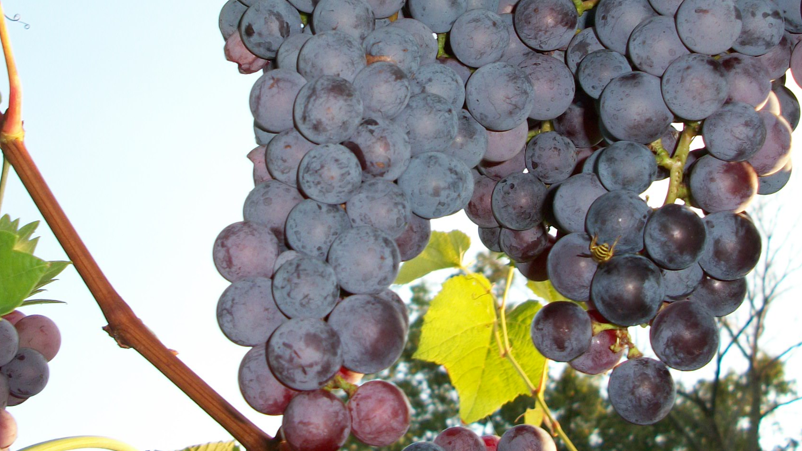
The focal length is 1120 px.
the red-tinged grape at 315,424 distance from lens: 26.9 cm
